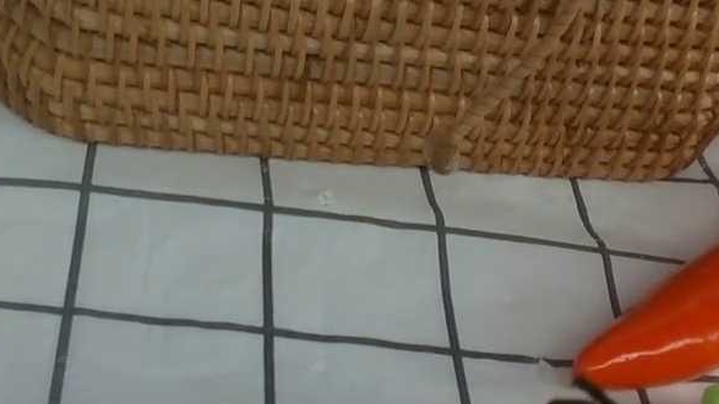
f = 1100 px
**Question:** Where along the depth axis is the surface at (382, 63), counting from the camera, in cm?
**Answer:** Maybe 28.4 centimetres.

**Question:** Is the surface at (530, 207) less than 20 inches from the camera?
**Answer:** Yes

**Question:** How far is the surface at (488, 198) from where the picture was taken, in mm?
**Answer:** Roughly 312 millimetres from the viewpoint.

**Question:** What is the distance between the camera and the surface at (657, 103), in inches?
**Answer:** 12.3 inches from the camera.

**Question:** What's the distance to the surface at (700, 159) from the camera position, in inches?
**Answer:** Its depth is about 13.8 inches.

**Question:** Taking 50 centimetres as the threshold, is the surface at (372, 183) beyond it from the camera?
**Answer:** No

